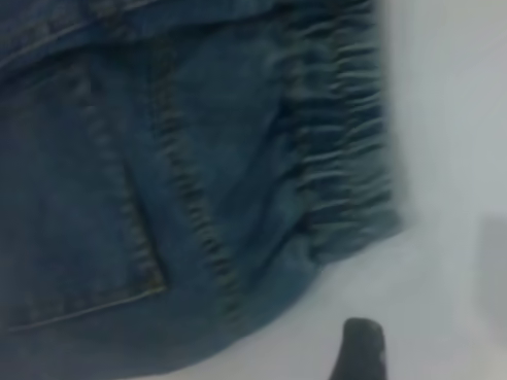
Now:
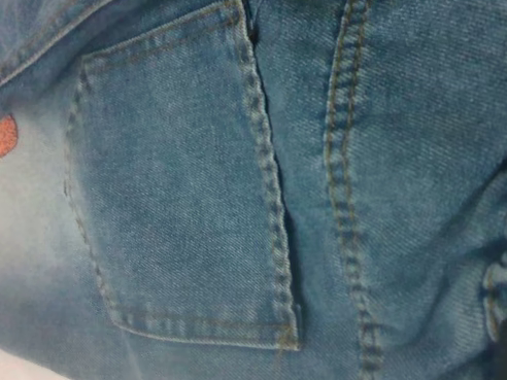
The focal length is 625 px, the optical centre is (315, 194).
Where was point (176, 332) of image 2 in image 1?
[57, 312]
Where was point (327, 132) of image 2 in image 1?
[159, 136]
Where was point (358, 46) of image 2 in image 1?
[167, 86]
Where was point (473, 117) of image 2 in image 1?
[244, 109]
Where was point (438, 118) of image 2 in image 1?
[225, 113]
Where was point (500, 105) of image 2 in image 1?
[260, 102]
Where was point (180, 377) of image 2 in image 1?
[66, 350]
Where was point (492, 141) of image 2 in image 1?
[255, 119]
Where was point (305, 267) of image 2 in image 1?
[156, 231]
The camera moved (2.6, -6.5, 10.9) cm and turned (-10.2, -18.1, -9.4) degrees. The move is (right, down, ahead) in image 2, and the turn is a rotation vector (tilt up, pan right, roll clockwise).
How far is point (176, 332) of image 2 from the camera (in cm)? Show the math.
Match in image 1: (57, 312)
Lens distortion: small
With the camera's turn undone = (57, 312) rotated by (10.2, 18.1, 9.4) degrees = (264, 170)
Parallax in y = 170 - 332 = -162 px
Pixels from centre = 170 - 194 = -24 px
Depth = (focal length * move down - pixels from centre * move ahead) / parallax = (625 * (-6.5) - (-24) * 10.9) / (-162) = (-4062.5 - (-261.6)) / (-162) = -3800.9 / (-162) = 23.5 cm
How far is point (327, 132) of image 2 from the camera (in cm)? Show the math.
Match in image 1: (159, 136)
Lens distortion: small
With the camera's turn undone = (159, 136) rotated by (10.2, 18.1, 9.4) degrees = (378, 14)
Parallax in y = 14 - 132 = -118 px
Pixels from centre = 14 - 194 = -180 px
Depth = (focal length * move down - pixels from centre * move ahead) / parallax = (625 * (-6.5) - (-180) * 10.9) / (-118) = (-4062.5 - (-1962)) / (-118) = -2100.5 / (-118) = 17.8 cm
